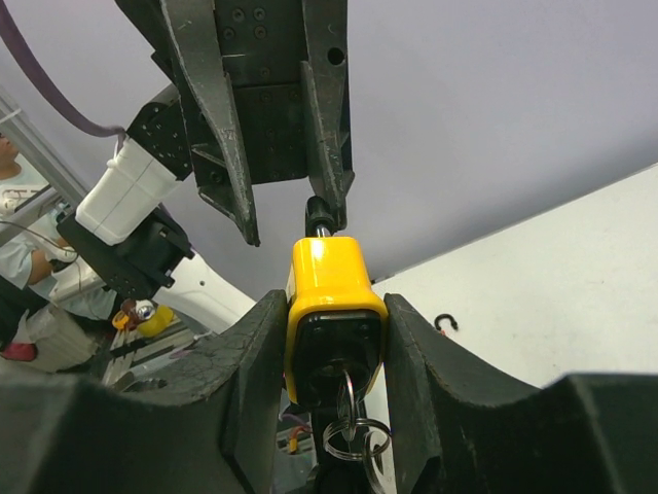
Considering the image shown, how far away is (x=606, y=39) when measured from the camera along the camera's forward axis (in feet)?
2.223

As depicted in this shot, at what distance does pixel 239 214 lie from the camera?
0.577 ft

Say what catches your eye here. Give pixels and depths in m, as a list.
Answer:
- lock (327, 283): 0.125 m
- key (348, 396): 0.124 m

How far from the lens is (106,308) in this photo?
1487 mm

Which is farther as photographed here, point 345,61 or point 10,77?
point 10,77

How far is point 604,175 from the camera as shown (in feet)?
2.705

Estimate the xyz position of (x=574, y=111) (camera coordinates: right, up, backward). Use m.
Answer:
(0.419, 0.231, -0.743)

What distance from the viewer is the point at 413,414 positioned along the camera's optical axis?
85 mm

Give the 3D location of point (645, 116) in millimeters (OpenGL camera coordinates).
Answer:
(557, 229, -761)

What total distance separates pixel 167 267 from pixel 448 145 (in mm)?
499

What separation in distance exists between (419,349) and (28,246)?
1594 millimetres

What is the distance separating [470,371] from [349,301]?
0.044 metres

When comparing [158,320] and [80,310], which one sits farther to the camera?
[80,310]

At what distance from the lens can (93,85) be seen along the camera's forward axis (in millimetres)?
652

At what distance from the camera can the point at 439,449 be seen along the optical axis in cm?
6.5

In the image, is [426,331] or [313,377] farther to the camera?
[313,377]

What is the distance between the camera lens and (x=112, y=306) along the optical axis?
148.3cm

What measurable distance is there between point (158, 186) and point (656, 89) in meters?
0.810
